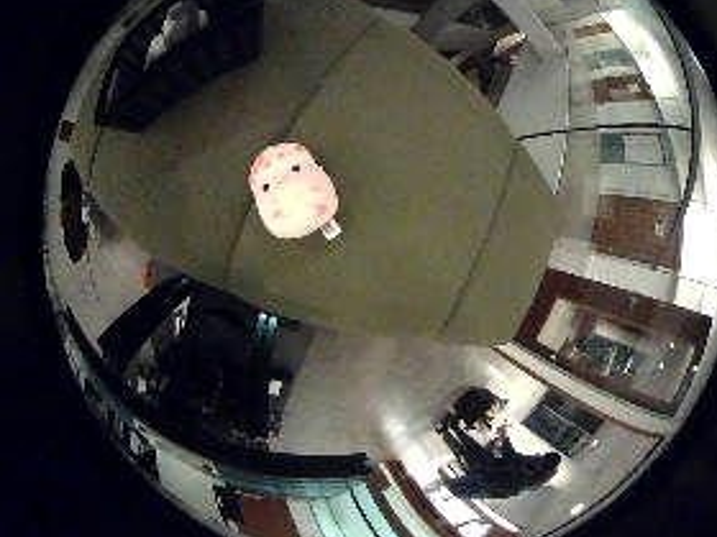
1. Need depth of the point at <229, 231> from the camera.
That's 31.3 centimeters.
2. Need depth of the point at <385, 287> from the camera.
That's 43.0 centimeters.
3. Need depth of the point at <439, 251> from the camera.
That's 43.8 centimeters.
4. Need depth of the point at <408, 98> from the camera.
That's 29.5 centimeters.
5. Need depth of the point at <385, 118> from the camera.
That's 30.4 centimeters.
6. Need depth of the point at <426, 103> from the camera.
That's 30.6 centimeters.
